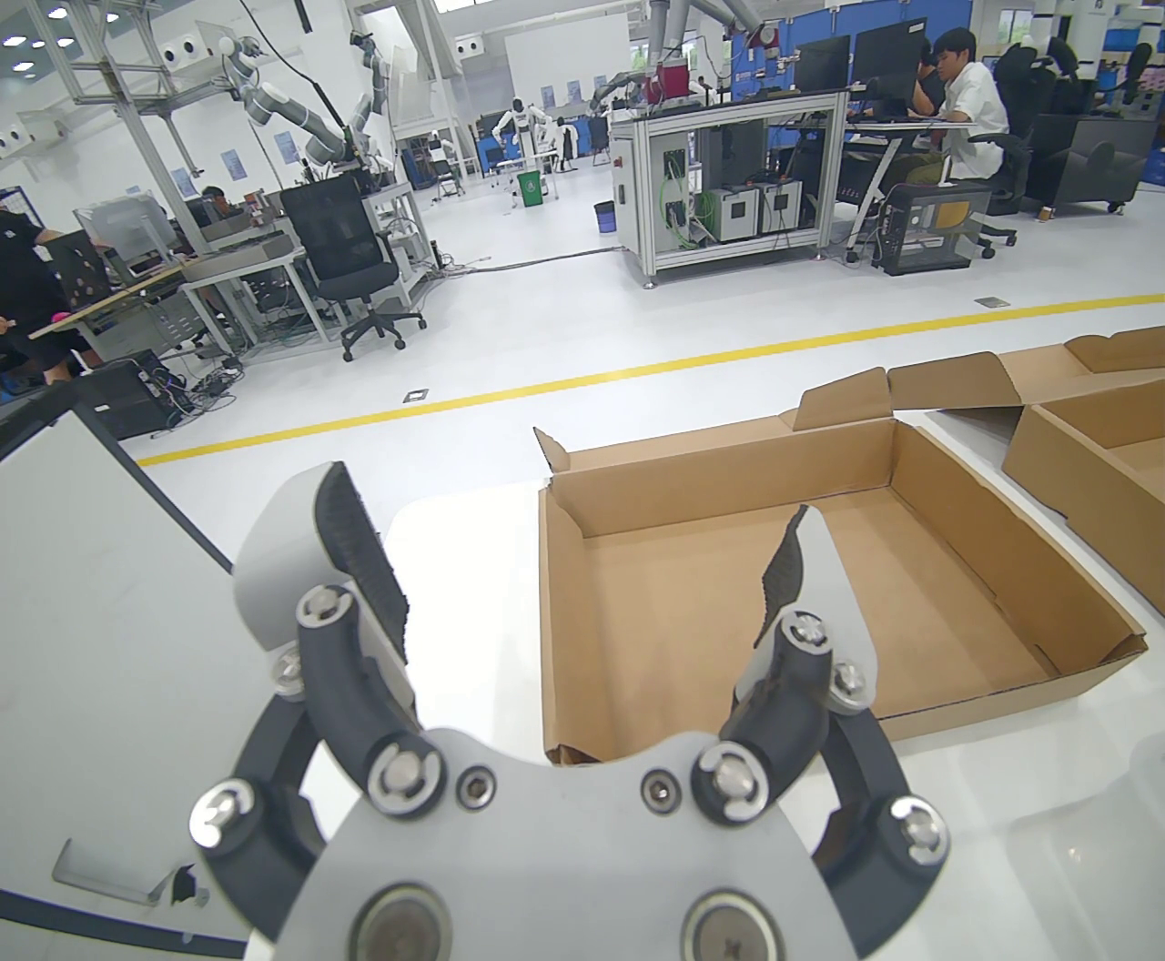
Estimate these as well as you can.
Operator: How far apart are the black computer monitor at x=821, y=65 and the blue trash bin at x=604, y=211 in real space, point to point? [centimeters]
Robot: 216.1 centimetres
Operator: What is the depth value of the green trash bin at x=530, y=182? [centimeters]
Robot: 566.5 centimetres
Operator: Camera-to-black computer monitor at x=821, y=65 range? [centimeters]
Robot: 256.7 centimetres
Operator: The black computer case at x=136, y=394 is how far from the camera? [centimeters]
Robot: 244.5 centimetres
